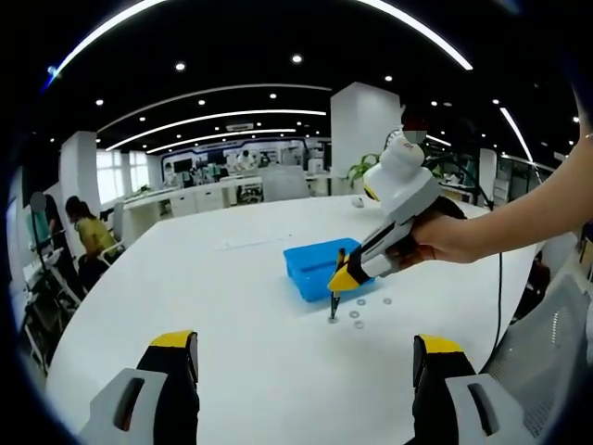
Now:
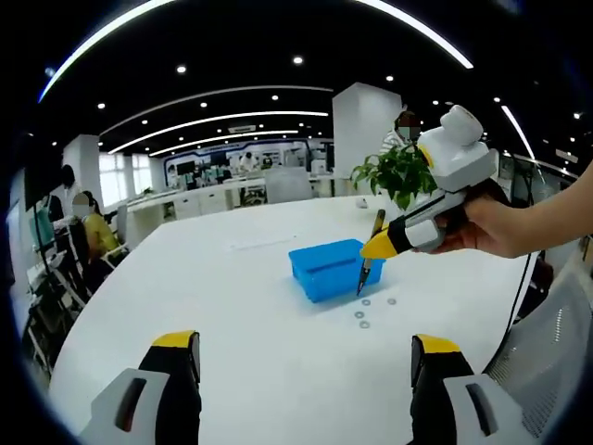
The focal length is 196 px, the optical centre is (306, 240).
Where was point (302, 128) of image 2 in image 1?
[300, 127]
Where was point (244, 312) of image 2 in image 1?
[238, 311]
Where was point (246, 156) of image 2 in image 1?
[244, 154]
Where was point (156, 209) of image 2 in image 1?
[152, 207]
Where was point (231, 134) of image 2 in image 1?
[228, 132]
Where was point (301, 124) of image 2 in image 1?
[299, 123]
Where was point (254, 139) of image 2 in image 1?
[251, 137]
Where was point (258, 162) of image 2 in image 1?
[256, 160]
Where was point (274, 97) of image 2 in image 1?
[272, 96]
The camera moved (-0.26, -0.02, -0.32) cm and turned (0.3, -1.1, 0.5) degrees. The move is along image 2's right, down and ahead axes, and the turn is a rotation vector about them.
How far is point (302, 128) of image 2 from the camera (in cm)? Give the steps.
Match in image 1: (300, 127)
Lens distortion: too large to triangulate
Depth by eye ≈ 467.0 cm
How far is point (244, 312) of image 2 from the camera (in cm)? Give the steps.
Match in image 1: (238, 311)
Lens distortion: too large to triangulate
Depth by eye ≈ 31.1 cm
